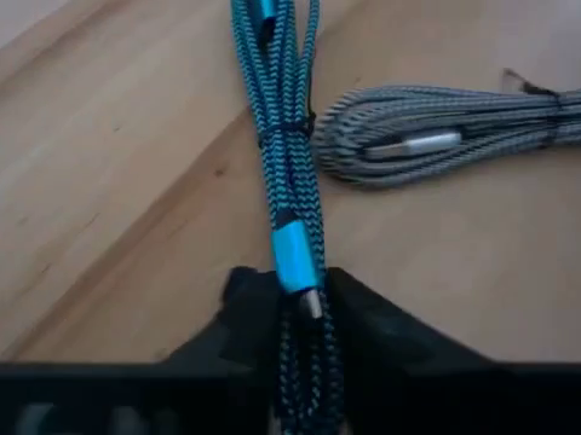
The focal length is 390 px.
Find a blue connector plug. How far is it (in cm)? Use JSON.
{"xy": [291, 256], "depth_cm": 9.6}
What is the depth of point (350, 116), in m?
0.120
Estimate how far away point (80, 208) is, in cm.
11.8
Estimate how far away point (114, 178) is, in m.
0.122
